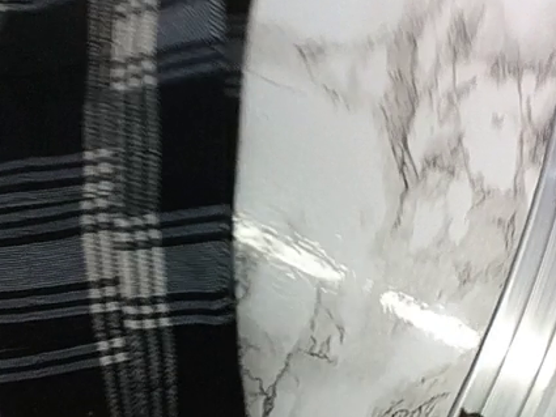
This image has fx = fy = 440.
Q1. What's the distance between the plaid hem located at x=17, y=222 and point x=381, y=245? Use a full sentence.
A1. Going straight from the plaid hem located at x=17, y=222 to point x=381, y=245 covers 144 millimeters.

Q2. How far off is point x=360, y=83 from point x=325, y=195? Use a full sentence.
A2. Measured in 3D, the distance from point x=325, y=195 to point x=360, y=83 is 51 millimeters.

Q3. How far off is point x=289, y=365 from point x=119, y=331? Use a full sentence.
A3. The Euclidean distance from point x=119, y=331 to point x=289, y=365 measures 67 millimeters.

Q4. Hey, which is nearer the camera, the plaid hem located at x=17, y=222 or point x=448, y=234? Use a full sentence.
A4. Out of the plaid hem located at x=17, y=222 and point x=448, y=234, closest to the camera is the plaid hem located at x=17, y=222.

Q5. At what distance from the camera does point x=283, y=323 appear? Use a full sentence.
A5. From the lens, point x=283, y=323 is about 168 millimeters away.

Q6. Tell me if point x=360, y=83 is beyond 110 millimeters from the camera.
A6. yep

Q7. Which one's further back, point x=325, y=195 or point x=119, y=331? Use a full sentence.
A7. Looking at point x=325, y=195 and point x=119, y=331, the one further back is point x=325, y=195.

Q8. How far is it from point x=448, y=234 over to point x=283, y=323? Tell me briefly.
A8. Straight-line distance, point x=448, y=234 to point x=283, y=323: 82 millimeters.

